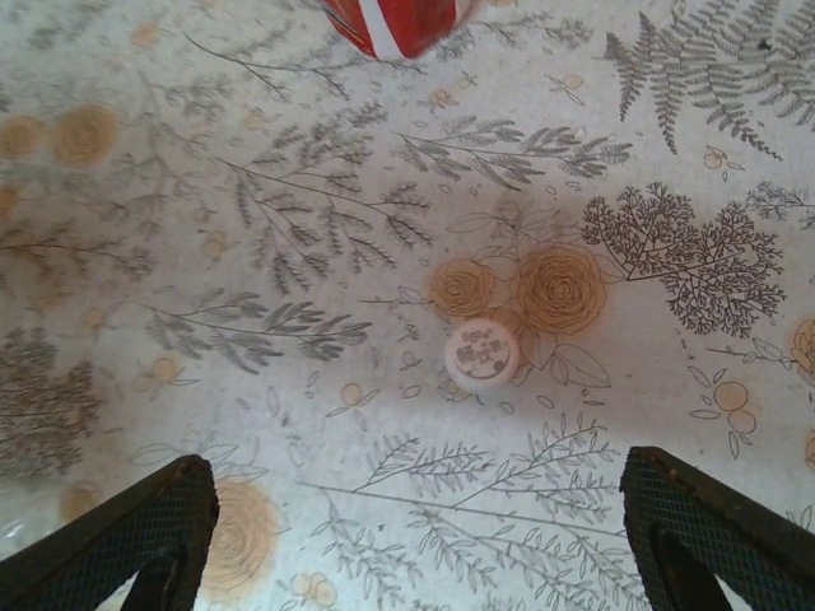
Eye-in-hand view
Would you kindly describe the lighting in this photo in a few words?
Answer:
Rather dim, with soft shadows
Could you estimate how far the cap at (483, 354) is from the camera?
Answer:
Estimated at 19.5cm.
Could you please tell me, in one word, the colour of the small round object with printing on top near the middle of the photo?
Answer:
White
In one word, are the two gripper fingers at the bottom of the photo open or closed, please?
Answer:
Open
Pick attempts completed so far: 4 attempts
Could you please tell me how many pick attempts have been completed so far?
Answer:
4 attempts
